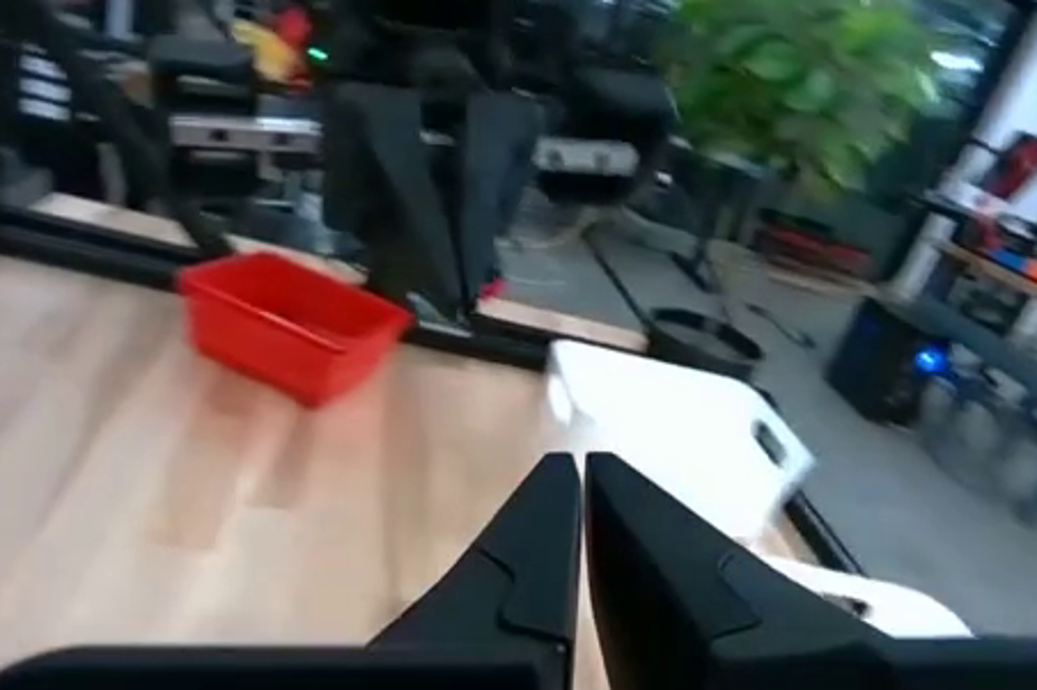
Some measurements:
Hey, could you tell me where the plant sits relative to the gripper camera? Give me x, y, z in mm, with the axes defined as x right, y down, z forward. (196, -231, 538)
